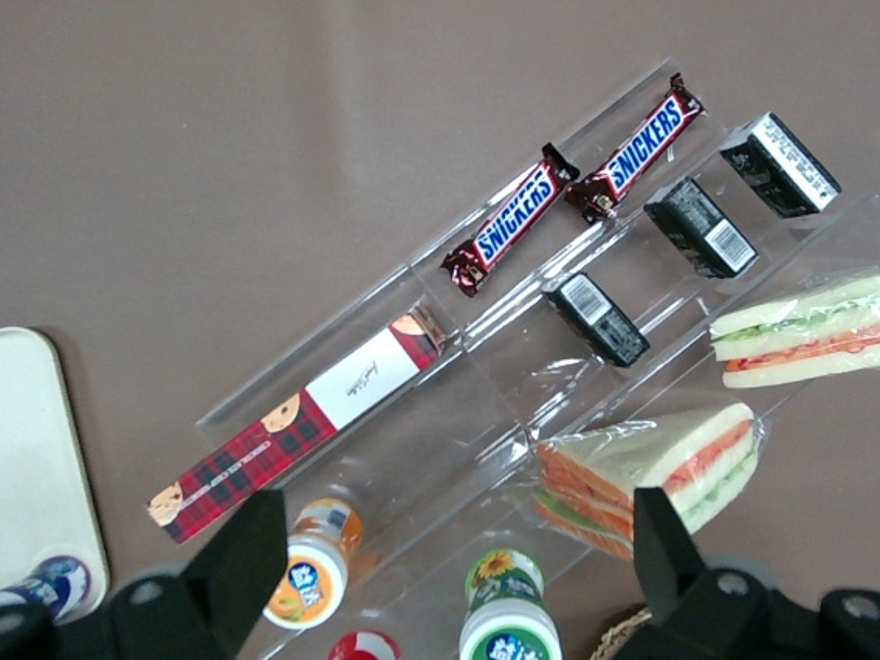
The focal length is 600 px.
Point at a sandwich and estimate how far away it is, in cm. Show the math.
Pixel: (860, 324)
Edges: (846, 280), (860, 368)
Apparent size = √((860 - 846)² + (368 - 280)²) = 89 px
Real size ≈ 5.0 cm
Distance = focal length · real size / apparent size = 600 · 5.0 / 89 = 33.7 cm
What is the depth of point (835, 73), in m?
0.543
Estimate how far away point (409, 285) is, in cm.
53.4
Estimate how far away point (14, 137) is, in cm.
52.3
